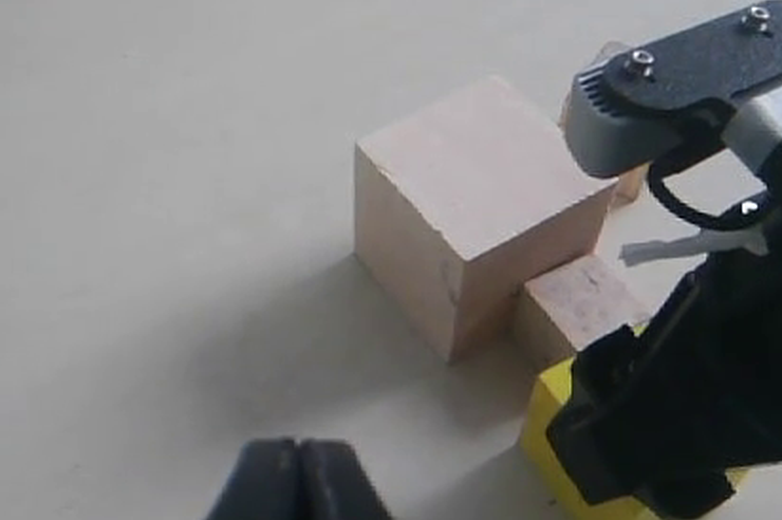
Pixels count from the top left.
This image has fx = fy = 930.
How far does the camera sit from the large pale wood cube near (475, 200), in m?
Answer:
0.380
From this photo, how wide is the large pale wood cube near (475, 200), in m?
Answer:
0.107
